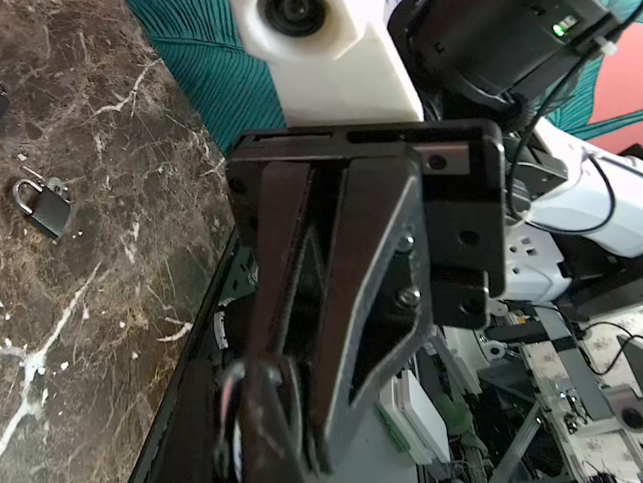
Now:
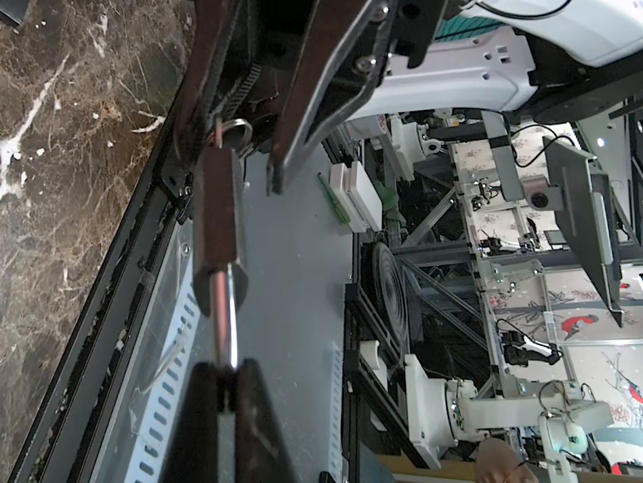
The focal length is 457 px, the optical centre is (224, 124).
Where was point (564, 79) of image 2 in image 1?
[597, 270]
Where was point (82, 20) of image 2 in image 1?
[115, 228]
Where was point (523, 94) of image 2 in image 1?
[558, 286]
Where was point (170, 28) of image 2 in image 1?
[198, 230]
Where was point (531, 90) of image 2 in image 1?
[566, 282]
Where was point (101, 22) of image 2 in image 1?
[133, 229]
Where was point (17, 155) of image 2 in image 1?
[41, 370]
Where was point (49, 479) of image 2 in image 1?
out of view
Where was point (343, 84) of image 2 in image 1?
moved
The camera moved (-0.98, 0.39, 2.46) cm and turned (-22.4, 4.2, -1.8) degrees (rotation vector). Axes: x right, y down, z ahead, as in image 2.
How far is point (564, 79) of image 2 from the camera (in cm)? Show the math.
In image 1: (597, 270)
Lens distortion: small, but non-square pixels can throw off triangulation
Depth ≈ 38.3 cm
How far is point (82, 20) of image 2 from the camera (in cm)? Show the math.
In image 1: (115, 228)
Lens distortion: small, but non-square pixels can throw off triangulation
Depth ≈ 41.2 cm
